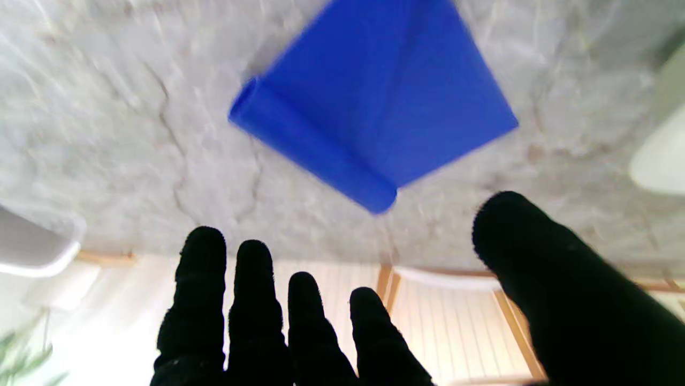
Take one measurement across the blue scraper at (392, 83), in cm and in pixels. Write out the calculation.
Actual size: about 9.7 cm
Edge pixels: (283, 154), (470, 34)
Apparent size = sqrt((470 - 283)^2 + (154 - 34)^2) = 222 px
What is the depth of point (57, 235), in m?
0.365
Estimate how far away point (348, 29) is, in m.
0.118
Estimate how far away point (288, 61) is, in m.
0.131
